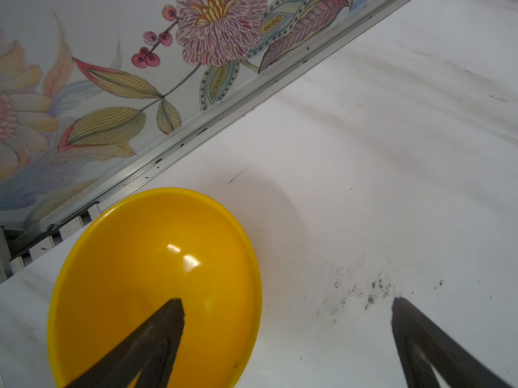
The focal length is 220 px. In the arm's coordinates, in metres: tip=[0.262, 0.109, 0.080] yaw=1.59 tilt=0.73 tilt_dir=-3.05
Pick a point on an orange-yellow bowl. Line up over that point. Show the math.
Orange-yellow bowl: at (166, 245)
Going straight down, the gripper lands at: (291, 288)
Gap right in the picture ≈ -0.087 m
Gap up in the picture ≈ 0.029 m
Picture right, in the arm's axes = (cos(yaw), sin(yaw)) = (cos(1.59), sin(1.59)) = (-0.019, 1.000)
Picture up, in the arm's axes = (-sin(yaw), cos(yaw)) = (-1.000, -0.019)
Move = gap right × picture right + gap up × picture up = -0.087 × (-0.019, 1.000) + 0.029 × (-1.000, -0.019) = (-0.027, -0.088) m
Goal = tip + move = (0.262, 0.109) + (-0.027, -0.088) = (0.235, 0.021) m
Length of the move = √((-0.027)² + (-0.088)²) = 0.092 m
Lined up to begin with (within 0.02 m)? 0.092 ≥ 0.02, so no
